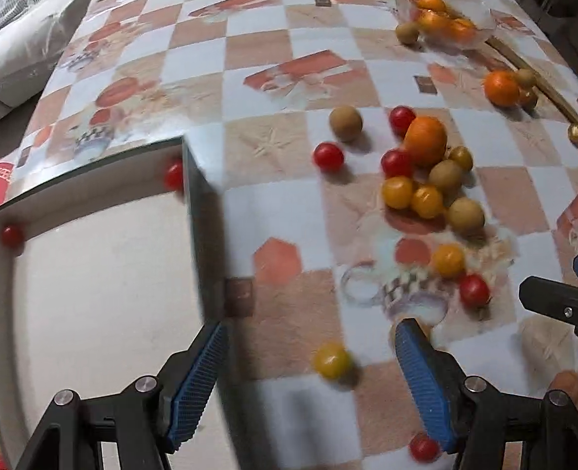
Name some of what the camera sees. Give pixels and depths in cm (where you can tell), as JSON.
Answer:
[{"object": "yellow tomato", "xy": [332, 362], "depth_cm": 15.4}, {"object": "grey tray", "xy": [203, 223]}, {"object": "orange", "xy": [427, 140], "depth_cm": 18.4}]

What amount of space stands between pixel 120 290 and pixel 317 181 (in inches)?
6.17

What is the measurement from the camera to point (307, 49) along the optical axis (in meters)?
0.259

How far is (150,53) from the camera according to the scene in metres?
0.272

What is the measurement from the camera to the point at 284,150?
0.718 feet

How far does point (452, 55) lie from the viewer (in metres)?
0.261

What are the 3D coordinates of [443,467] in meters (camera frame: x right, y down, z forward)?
(0.100, 0.156, 0.139)

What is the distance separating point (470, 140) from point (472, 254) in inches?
4.15

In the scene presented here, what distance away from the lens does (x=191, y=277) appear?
7.32 inches

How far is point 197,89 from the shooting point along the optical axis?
9.62 inches

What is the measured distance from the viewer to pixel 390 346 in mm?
172

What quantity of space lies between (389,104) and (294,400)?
237 millimetres

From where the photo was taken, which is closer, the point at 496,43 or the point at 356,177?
the point at 356,177

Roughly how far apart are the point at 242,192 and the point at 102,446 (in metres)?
0.210

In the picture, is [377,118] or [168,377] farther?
[377,118]

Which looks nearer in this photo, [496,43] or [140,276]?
[140,276]

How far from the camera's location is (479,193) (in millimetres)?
204

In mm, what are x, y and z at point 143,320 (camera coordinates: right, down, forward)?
(-95, 54, 176)
